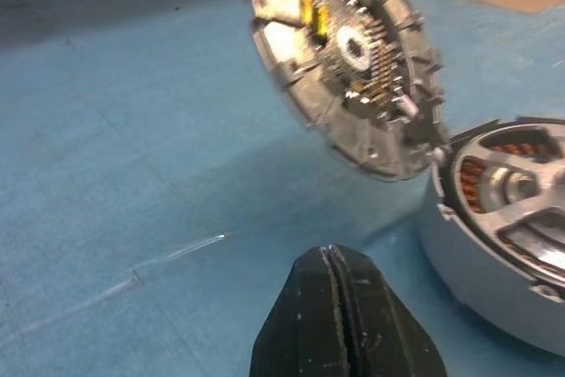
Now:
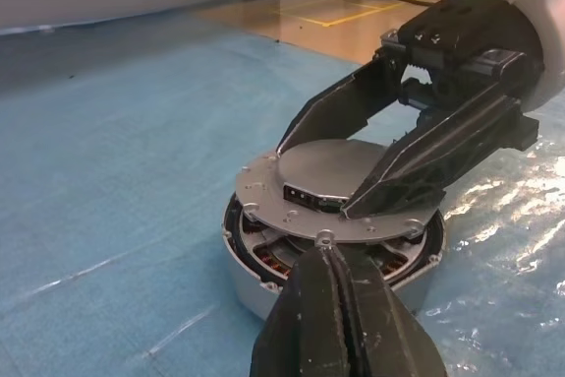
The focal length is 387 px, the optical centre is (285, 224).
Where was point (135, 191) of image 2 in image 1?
[274, 140]
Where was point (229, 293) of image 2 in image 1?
[420, 276]
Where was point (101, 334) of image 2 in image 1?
hidden
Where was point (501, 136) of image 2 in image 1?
out of view
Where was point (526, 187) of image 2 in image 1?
out of view
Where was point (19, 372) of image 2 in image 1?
[187, 349]
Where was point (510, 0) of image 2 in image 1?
out of view
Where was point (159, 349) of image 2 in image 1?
hidden
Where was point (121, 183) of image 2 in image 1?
[256, 130]
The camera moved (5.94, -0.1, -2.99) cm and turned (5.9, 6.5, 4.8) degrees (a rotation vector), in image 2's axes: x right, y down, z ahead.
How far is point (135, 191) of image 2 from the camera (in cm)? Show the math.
Same point in image 1: (274, 140)
Lens distortion: small
Corrected for the turn = (274, 140) rotated by (-5.9, -6.5, -4.8) degrees = (225, 183)
Parallax in x = 225 - 135 = 90 px
Pixels from centre = 225 - 285 = -60 px
Depth = (focal length * move right - pixels from centre * move ahead) / parallax = (387 * 5.94 - (-60) * (-2.99)) / 90 = (2298.78 - 179.4) / 90 = 2119.38 / 90 = 23.5 cm
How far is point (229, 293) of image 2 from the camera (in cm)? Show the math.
Same point in image 1: (420, 276)
Lens distortion: small
Corrected for the turn = (420, 276) rotated by (-5.9, -6.5, -4.8) degrees = (380, 305)
Parallax in x = 380 - 229 = 151 px
Pixels from centre = 380 - 285 = 95 px
Depth = (focal length * move right - pixels from centre * move ahead) / parallax = (387 * 5.94 - 95 * (-2.99)) / 151 = (2298.78 - (-284.05)) / 151 = 2582.83 / 151 = 17.1 cm
